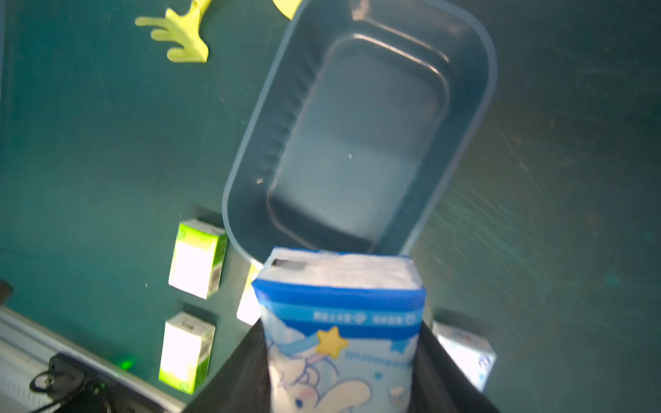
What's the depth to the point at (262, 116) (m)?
0.204 m
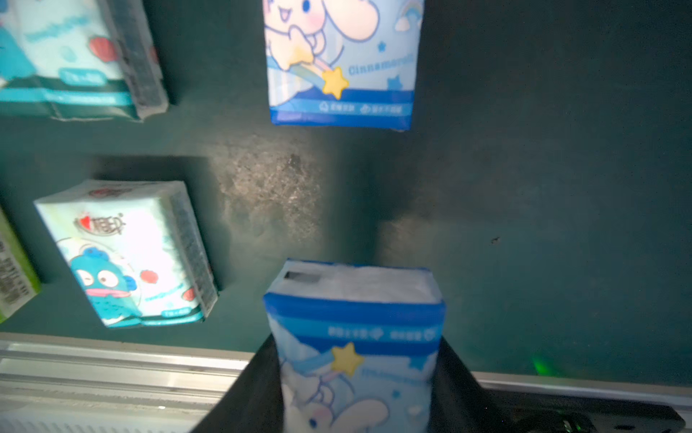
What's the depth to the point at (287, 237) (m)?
0.139 m
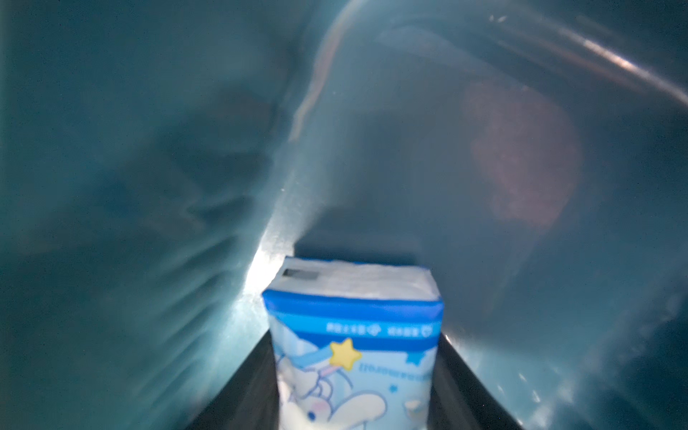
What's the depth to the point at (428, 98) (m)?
0.074 m
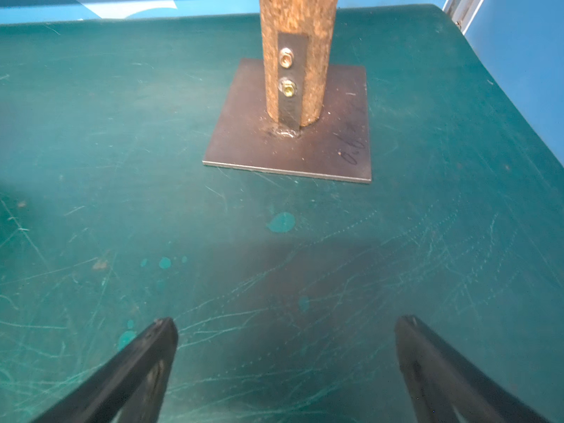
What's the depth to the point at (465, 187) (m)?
0.195 m
